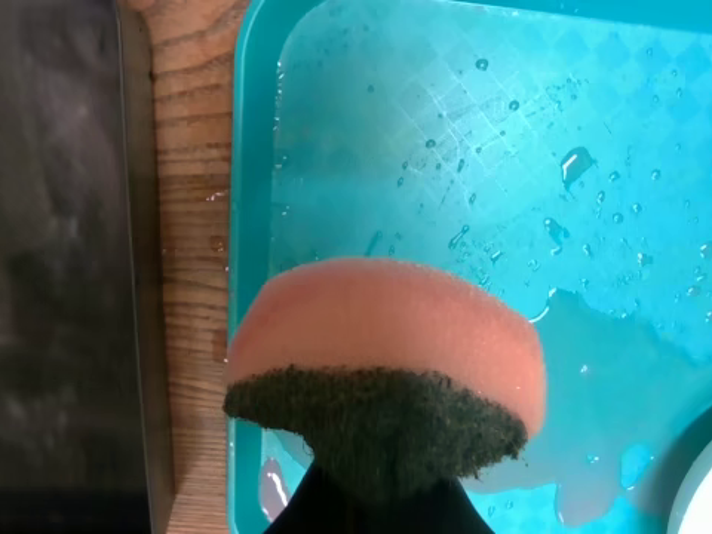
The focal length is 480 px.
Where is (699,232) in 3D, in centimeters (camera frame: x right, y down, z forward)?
(15.8, -1.6, 21.3)

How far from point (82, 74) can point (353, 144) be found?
0.372 feet

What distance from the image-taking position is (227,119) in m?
0.21

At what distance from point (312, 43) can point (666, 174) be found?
16.4cm

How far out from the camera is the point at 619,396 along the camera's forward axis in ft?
0.77

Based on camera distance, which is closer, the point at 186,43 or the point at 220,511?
the point at 186,43

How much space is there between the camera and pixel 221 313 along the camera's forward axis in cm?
23.0

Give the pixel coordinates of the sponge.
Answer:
(384, 349)

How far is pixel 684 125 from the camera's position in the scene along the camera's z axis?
0.20 metres

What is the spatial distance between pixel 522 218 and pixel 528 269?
24 millimetres

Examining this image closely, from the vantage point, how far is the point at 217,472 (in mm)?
254

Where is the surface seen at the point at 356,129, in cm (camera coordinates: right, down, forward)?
(0.0, -5.8, 20.4)

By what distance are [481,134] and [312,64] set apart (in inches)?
3.00

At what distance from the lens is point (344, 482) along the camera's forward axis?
6.5 cm

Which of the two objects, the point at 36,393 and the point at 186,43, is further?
the point at 36,393

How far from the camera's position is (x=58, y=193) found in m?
0.21

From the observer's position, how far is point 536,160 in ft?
0.68

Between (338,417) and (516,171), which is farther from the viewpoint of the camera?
(516,171)
